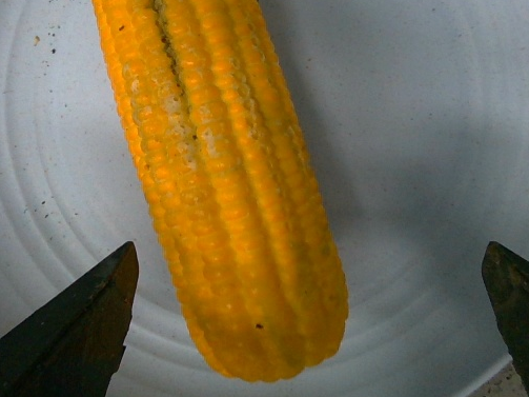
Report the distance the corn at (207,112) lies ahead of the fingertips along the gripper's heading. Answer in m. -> 0.016 m ahead.
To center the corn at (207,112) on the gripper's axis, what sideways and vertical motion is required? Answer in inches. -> It's 0.9 in to the left and 1.2 in up.
